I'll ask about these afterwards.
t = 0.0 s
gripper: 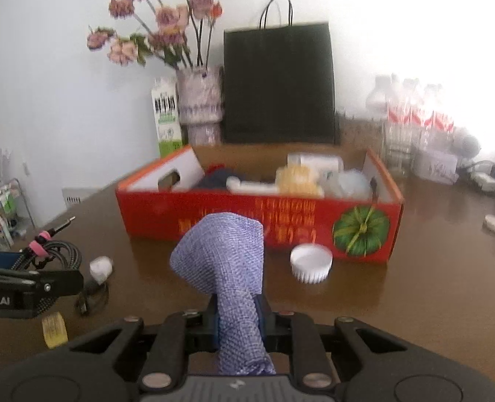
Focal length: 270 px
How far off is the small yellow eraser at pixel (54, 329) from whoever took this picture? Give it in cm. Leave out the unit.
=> 17.6
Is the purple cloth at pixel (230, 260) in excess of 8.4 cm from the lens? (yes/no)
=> yes
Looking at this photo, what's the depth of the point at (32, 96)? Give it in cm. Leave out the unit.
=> 98.7
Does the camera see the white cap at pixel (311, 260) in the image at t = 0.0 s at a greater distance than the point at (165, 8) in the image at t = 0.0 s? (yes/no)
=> no
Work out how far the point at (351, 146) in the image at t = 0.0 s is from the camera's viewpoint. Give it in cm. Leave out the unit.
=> 56.8
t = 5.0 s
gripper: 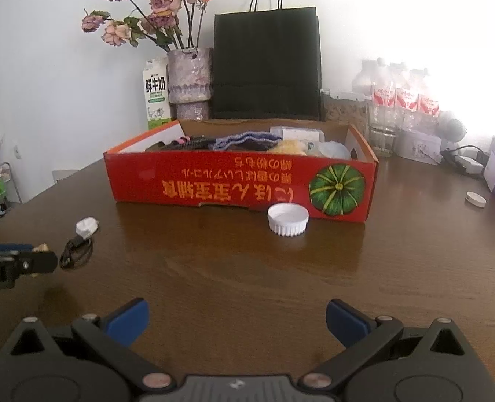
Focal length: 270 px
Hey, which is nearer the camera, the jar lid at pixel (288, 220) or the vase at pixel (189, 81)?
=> jar lid
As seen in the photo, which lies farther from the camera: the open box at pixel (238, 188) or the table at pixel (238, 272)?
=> open box
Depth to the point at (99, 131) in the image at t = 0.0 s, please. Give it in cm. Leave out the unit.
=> 93.0
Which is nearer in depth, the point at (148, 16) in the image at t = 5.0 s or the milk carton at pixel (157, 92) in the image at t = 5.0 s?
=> point at (148, 16) in the image at t = 5.0 s
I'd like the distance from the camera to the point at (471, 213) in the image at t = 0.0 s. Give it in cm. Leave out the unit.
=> 35.3
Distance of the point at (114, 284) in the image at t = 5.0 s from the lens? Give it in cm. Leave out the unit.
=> 20.3
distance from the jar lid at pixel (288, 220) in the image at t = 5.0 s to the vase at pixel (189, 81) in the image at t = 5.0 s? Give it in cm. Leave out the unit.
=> 52.4
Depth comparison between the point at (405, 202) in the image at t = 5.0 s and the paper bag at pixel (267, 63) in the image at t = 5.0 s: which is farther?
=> paper bag at pixel (267, 63) in the image at t = 5.0 s
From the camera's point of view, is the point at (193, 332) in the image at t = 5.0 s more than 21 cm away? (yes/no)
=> no
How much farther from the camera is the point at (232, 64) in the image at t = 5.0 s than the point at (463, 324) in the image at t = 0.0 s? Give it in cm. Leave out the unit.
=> 43.1
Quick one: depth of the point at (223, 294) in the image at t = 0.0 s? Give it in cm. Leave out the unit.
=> 11.5
